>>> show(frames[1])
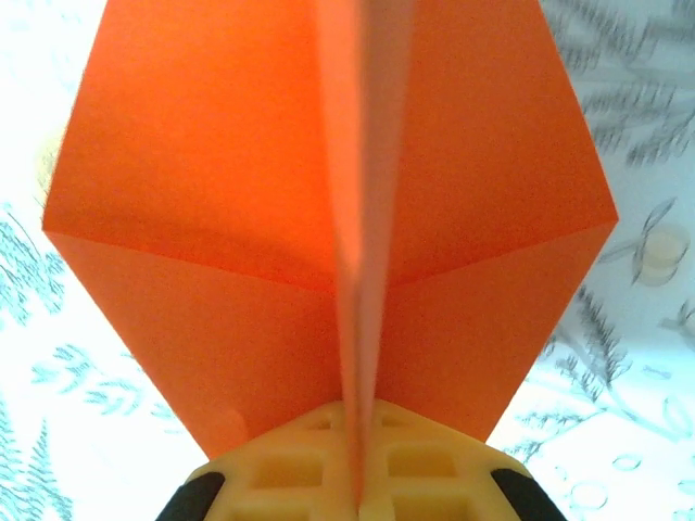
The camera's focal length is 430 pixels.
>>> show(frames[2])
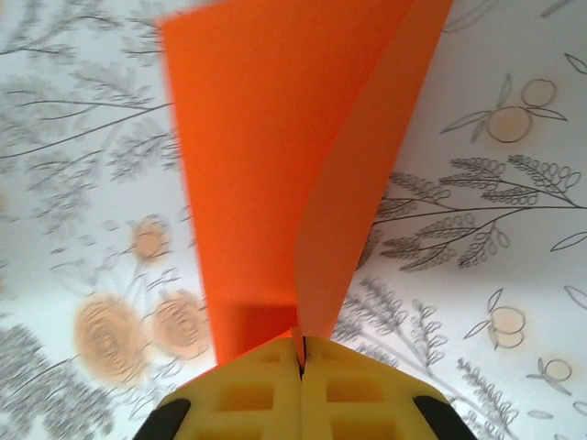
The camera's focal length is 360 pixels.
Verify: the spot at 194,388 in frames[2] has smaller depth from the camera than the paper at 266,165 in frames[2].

Yes.

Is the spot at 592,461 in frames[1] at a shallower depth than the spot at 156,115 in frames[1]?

No.

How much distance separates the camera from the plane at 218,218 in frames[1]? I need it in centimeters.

7.1

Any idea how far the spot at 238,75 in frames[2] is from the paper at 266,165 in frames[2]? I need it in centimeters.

2.9

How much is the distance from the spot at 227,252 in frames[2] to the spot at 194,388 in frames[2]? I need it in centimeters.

5.9

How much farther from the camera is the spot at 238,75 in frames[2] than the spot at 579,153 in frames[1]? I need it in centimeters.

3.0

